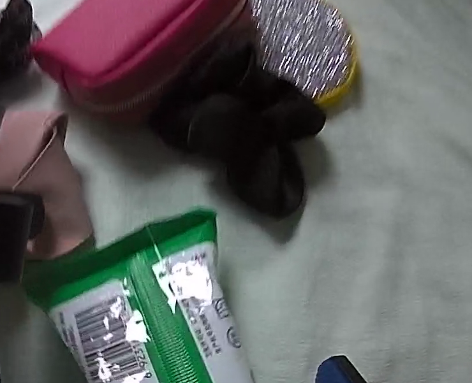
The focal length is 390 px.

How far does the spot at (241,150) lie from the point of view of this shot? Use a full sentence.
Seen from the camera, the spot at (241,150) lies at a depth of 5.9 inches.
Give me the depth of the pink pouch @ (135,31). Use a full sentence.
Seen from the camera, the pink pouch @ (135,31) lies at a depth of 5.6 inches.
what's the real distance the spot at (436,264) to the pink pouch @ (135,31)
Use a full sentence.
The spot at (436,264) and the pink pouch @ (135,31) are 6.2 inches apart.
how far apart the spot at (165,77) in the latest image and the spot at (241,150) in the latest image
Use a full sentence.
The vector from the spot at (165,77) in the latest image to the spot at (241,150) in the latest image has a length of 1.7 inches.
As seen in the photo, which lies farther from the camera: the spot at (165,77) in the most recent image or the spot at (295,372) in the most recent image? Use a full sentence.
Of the pair the spot at (165,77) in the most recent image and the spot at (295,372) in the most recent image, the one farther out is the spot at (165,77) in the most recent image.
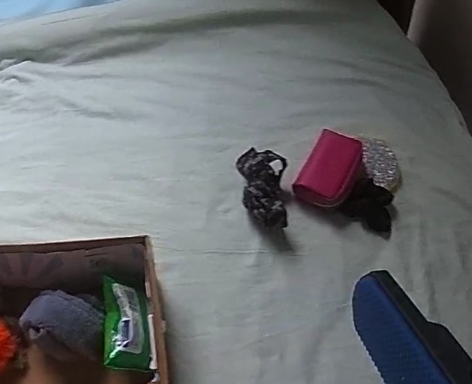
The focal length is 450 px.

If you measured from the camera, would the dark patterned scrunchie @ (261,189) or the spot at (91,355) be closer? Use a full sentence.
Of the dark patterned scrunchie @ (261,189) and the spot at (91,355), nearest the camera position is the spot at (91,355).
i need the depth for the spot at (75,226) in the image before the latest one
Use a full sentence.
The z-distance from the camera to the spot at (75,226) in the image before the latest one is 5.6 inches.
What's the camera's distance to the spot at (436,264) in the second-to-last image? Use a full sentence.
The spot at (436,264) in the second-to-last image sits 6.1 inches from the camera.
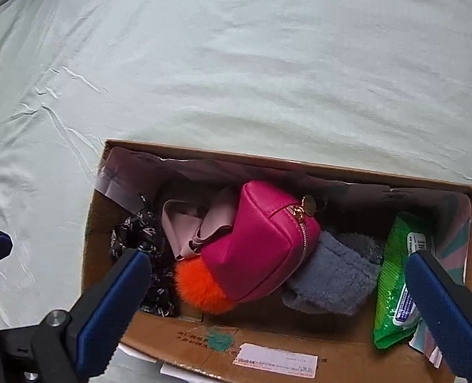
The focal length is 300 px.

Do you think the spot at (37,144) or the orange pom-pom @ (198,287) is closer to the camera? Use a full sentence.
Of the spot at (37,144) and the orange pom-pom @ (198,287), nearest the camera position is the orange pom-pom @ (198,287).
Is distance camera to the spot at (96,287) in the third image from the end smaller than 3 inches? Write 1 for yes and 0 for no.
0
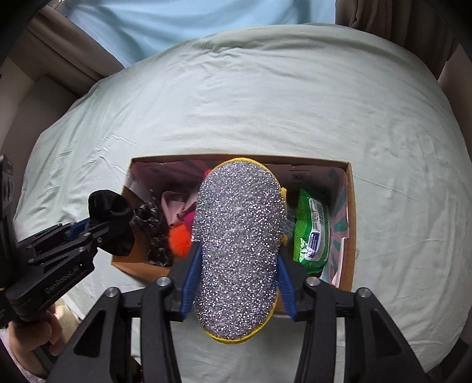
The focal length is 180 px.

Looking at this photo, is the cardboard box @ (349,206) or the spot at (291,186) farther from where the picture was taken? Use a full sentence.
Looking at the cardboard box @ (349,206) and the spot at (291,186), the one further back is the spot at (291,186).
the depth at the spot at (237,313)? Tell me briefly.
The spot at (237,313) is at a depth of 3.3 inches.
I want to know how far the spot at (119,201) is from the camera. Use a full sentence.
In this image, the depth of the spot at (119,201) is roughly 5.8 inches.
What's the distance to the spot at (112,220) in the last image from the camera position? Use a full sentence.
The depth of the spot at (112,220) in the last image is 5.6 inches.
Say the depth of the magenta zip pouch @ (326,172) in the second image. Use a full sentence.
Along the camera's viewing axis, the magenta zip pouch @ (326,172) in the second image is 22.6 inches out.
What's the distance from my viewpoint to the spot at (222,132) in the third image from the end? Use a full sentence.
Along the camera's viewing axis, the spot at (222,132) in the third image from the end is 26.0 inches out.
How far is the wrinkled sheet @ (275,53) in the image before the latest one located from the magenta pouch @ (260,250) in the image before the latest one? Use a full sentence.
As the crow flies, the wrinkled sheet @ (275,53) in the image before the latest one to the magenta pouch @ (260,250) in the image before the latest one is 9.3 inches.
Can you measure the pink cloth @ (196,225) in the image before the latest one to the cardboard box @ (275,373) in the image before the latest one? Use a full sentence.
The direct distance between the pink cloth @ (196,225) in the image before the latest one and the cardboard box @ (275,373) in the image before the latest one works out to 5.9 inches.
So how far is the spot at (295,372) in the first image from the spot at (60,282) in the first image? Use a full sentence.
The straight-line distance between the spot at (295,372) in the first image and the spot at (60,282) in the first image is 3.5 inches.
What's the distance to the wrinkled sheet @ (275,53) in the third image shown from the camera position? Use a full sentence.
The z-distance from the camera to the wrinkled sheet @ (275,53) in the third image shown is 12.8 inches.
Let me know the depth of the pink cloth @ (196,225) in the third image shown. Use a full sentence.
By my estimate, the pink cloth @ (196,225) in the third image shown is 11.2 inches from the camera.
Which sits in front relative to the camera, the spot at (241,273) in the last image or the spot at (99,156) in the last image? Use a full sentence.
Between the spot at (241,273) in the last image and the spot at (99,156) in the last image, the one that comes first in depth is the spot at (241,273) in the last image.
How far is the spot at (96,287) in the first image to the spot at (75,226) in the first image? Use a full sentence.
The estimated distance from the spot at (75,226) in the first image to the spot at (96,287) in the first image is 1.4 inches.
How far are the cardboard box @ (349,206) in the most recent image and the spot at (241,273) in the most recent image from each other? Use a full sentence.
Between the cardboard box @ (349,206) in the most recent image and the spot at (241,273) in the most recent image, the distance is 5.6 inches.
